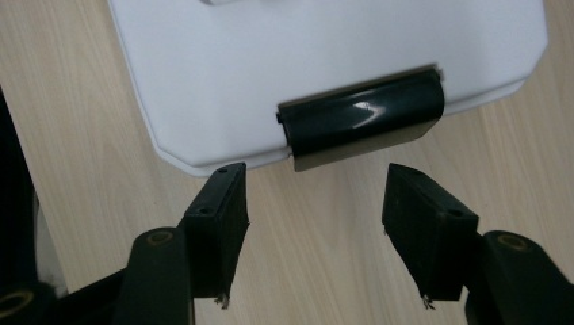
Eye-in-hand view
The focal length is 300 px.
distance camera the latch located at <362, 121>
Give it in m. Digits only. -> 0.119
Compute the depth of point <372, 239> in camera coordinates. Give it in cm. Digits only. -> 27.4
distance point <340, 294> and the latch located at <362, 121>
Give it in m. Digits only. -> 0.209
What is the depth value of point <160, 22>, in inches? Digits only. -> 4.5
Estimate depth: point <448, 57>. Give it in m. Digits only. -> 0.122
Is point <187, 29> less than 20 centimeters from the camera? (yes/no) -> Yes
